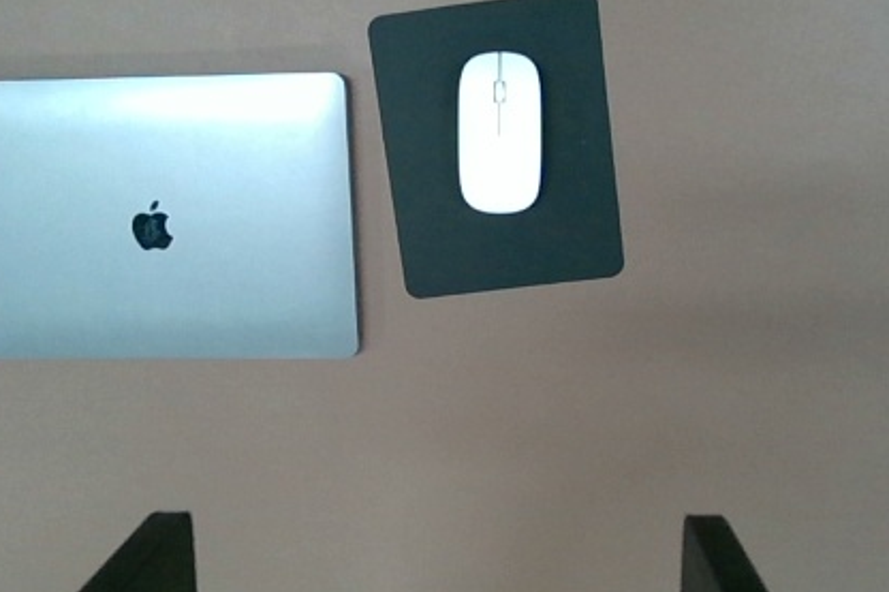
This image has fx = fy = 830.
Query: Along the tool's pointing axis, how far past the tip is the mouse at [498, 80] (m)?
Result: Looks like 0.427 m.
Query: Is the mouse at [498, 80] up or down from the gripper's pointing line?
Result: Shift up.
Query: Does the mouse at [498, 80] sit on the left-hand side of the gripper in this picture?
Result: No.
